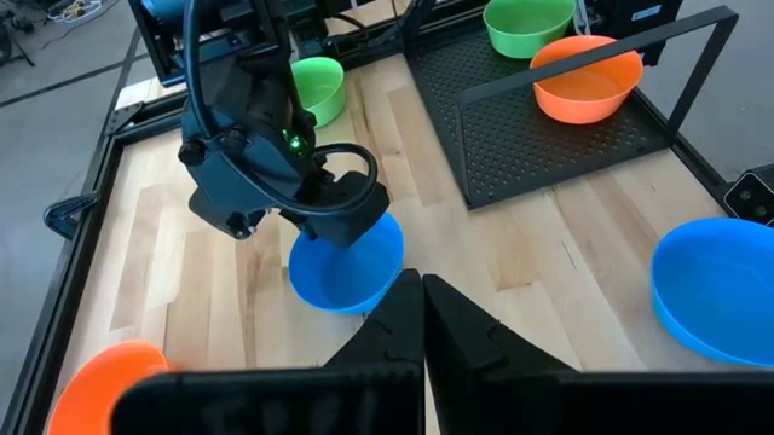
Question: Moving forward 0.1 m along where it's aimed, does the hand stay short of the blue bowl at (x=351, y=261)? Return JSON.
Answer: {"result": true}

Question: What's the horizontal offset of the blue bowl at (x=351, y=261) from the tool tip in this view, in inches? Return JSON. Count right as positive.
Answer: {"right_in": -2.1}

